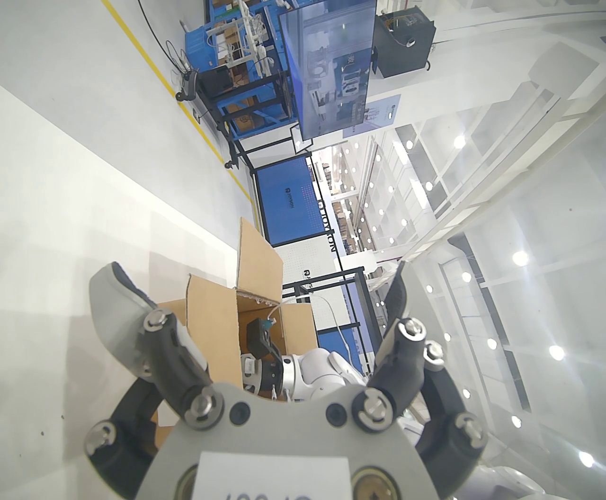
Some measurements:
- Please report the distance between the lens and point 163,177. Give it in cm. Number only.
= 153.8
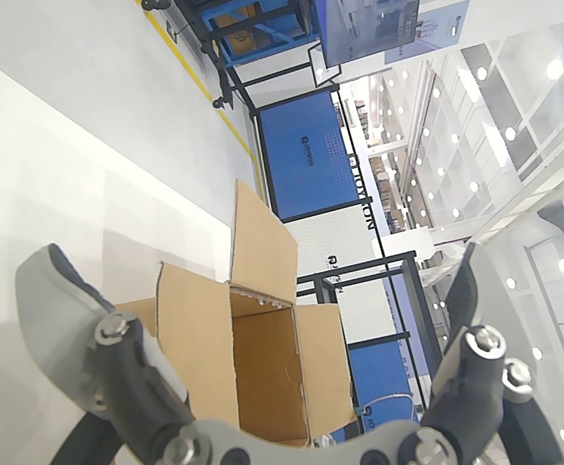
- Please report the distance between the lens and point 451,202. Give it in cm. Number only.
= 553.9
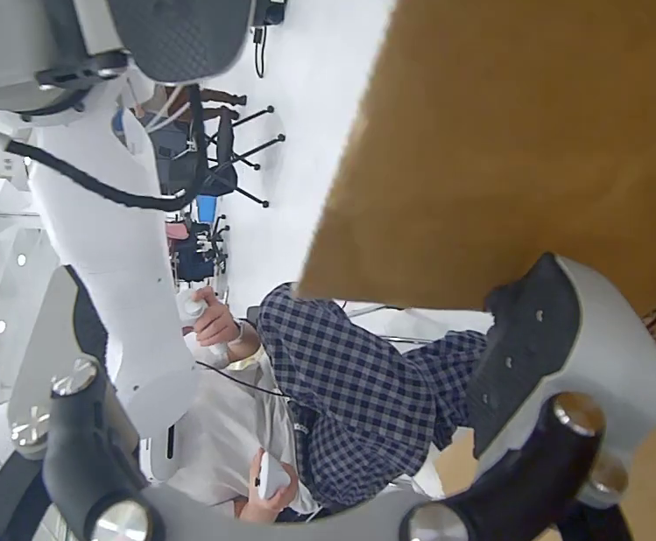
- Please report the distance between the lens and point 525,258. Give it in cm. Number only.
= 10.7
